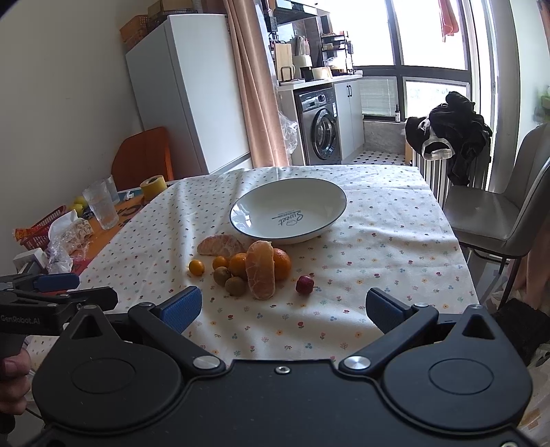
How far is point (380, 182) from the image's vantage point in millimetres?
531

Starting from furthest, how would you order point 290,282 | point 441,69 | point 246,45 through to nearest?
1. point 441,69
2. point 246,45
3. point 290,282

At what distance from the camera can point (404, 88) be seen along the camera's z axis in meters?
2.262

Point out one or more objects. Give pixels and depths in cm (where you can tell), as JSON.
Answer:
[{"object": "glass", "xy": [99, 204]}, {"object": "yellow tape roll", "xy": [153, 185], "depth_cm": 69.3}, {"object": "small red fruit", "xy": [305, 285], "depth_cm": 31.2}, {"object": "grey chair", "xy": [495, 213], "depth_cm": 81.1}, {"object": "empty white plate", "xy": [319, 192], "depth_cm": 49.1}]

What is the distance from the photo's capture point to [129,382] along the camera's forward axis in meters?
0.043

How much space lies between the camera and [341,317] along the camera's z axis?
278 millimetres

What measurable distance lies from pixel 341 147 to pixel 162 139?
66.78 inches

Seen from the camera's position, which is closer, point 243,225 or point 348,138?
point 243,225

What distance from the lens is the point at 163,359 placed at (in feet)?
0.177

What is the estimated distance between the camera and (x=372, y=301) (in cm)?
11.9

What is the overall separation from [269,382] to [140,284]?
41.7 cm

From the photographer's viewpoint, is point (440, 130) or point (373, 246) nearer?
point (373, 246)

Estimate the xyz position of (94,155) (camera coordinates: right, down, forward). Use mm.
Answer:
(-1077, -409, 1139)

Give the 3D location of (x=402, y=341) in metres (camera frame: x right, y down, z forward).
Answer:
(0.035, 0.034, 0.064)

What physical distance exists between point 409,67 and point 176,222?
2.777m

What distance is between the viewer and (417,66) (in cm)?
201.7

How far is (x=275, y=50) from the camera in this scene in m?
1.499

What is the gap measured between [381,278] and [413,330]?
0.266 m
